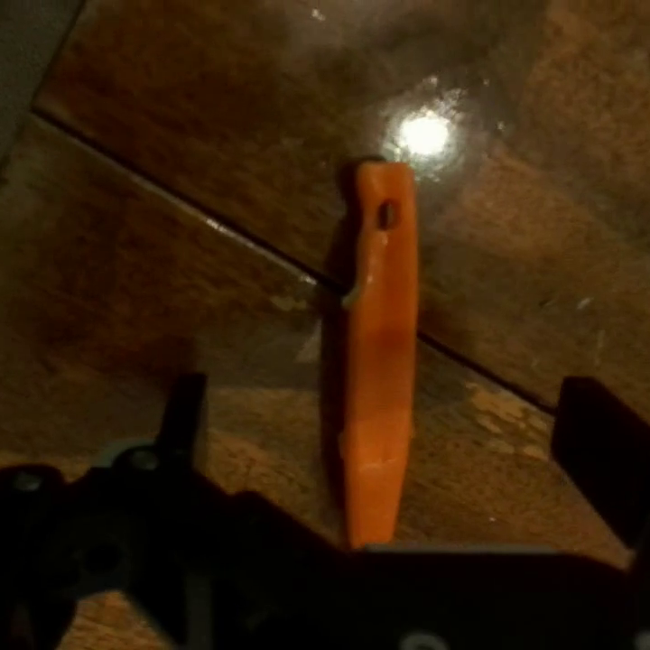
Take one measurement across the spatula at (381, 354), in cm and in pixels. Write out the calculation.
Real size ≈ 1.7 cm
Endpoints: (346, 353), (415, 355)
Size in pixels = sqrt((415 - 346)^2 + (355 - 353)^2) = 69 px
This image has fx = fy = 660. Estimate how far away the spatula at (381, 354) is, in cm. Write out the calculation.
Distance = focal length * real size / size in pixels = 660 * 1.7 / 69 = 16.3 cm
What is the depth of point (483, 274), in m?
0.173
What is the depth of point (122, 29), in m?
0.134
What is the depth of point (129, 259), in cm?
15.1
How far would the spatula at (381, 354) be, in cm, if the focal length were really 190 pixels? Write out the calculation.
Distance = focal length * real size / size in pixels = 190 * 1.7 / 69 = 4.7 cm
